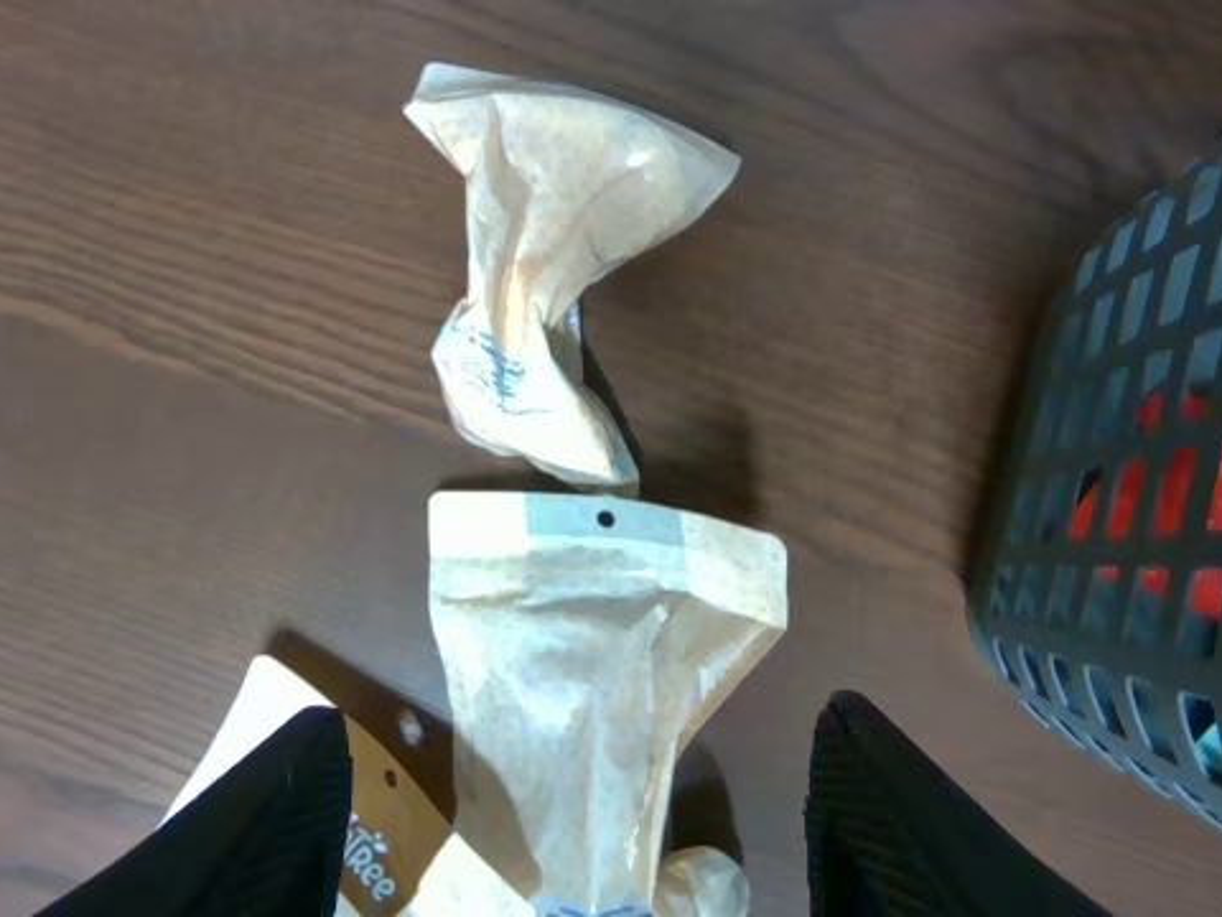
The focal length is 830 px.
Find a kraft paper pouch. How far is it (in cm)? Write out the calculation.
Location: (591, 177)
Edge pixels: (474, 442), (585, 92)
Apparent span = sqrt((585 - 474)**2 + (442 - 92)**2) = 367 px
Physical span ~ 15.7 cm
Depth = focal length * physical span / apparent span = 830 * 15.7 / 367 = 35.5 cm
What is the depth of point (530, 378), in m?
0.33
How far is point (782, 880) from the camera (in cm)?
36.1
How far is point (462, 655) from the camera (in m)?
0.36
